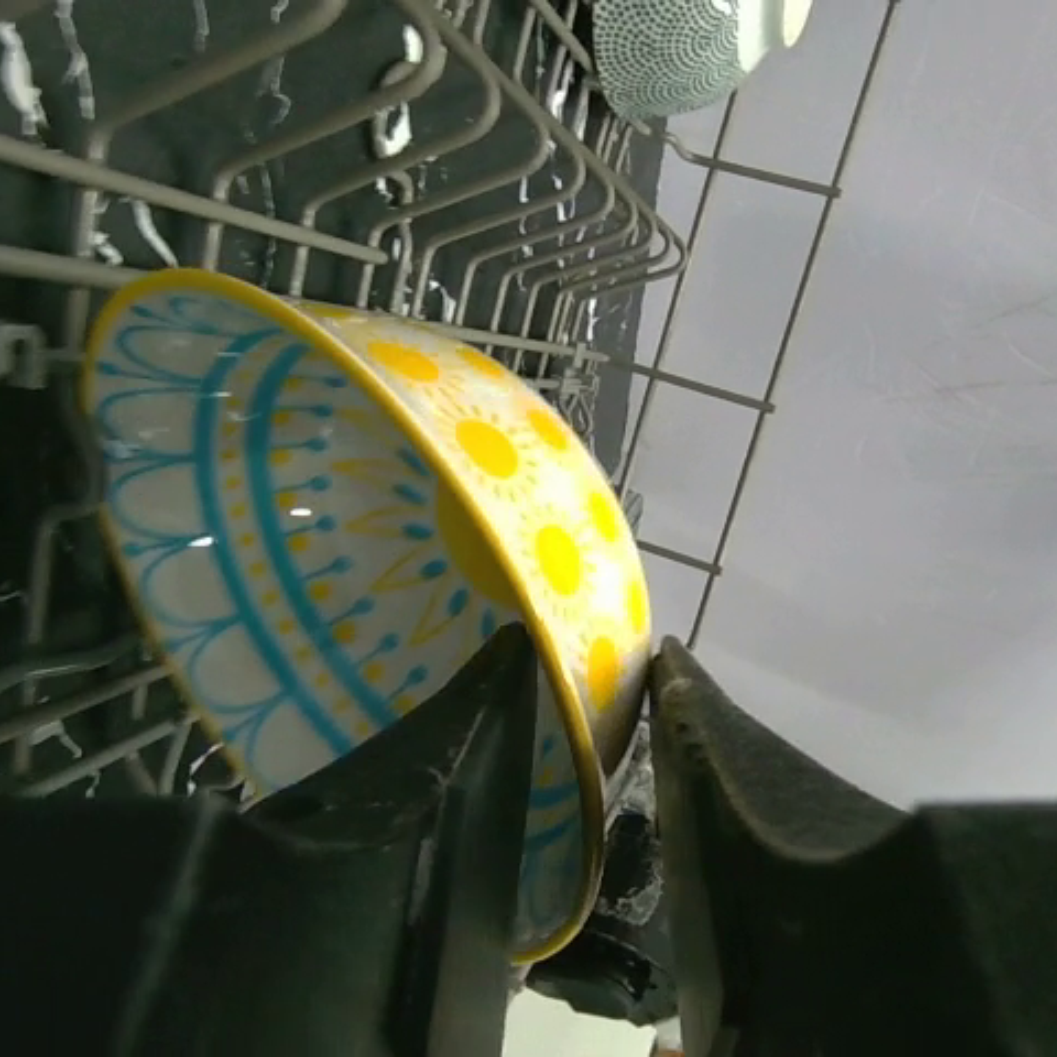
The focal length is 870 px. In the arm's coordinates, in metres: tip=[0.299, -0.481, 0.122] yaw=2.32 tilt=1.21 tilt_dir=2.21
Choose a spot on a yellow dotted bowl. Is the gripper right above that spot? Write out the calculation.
Yellow dotted bowl: at (342, 494)
Going straight down, the gripper lands at: (178, 499)
Gap right in the image ≈ 0.017 m
Gap up in the image ≈ -0.006 m
Image right, in the arm's axes = (cos(yaw), sin(yaw)) = (cos(2.32), sin(2.32)) = (-0.681, 0.732)
Image up, in the arm's axes = (-sin(yaw), cos(yaw)) = (-0.732, -0.681)
Move = gap right × image right + gap up × image up = 0.017 × (-0.681, 0.732) + (-0.006) × (-0.732, -0.681) = (-0.007, 0.017) m
Goal = tip + move = (0.299, -0.481) + (-0.007, 0.017) = (0.292, -0.464) m
Distance to move = √((-0.007)² + 0.017²) = 0.018 m
Lined up (within 0.02 m)? 0.018 < 0.02, so yes
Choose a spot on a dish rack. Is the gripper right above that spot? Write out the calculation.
Dish rack: at (38, 692)
Going straight down, the gripper lands at: (178, 499)
Gap right in the image ≈ -0.038 m
Gap up in the image ≈ -0.023 m
Image right, in the arm's axes = (cos(yaw), sin(yaw)) = (cos(2.32), sin(2.32)) = (-0.681, 0.732)
Image up, in the arm's axes = (-sin(yaw), cos(yaw)) = (-0.732, -0.681)
Move = gap right × image right + gap up × image up = -0.038 × (-0.681, 0.732) + (-0.023) × (-0.732, -0.681) = (0.043, -0.012) m
Goal = tip + move = (0.299, -0.481) + (0.043, -0.012) = (0.342, -0.493) m
Distance to move = √(0.043² + (-0.012)²) = 0.045 m
Lined up (within 0.02 m)? 0.045 ≥ 0.02, so no
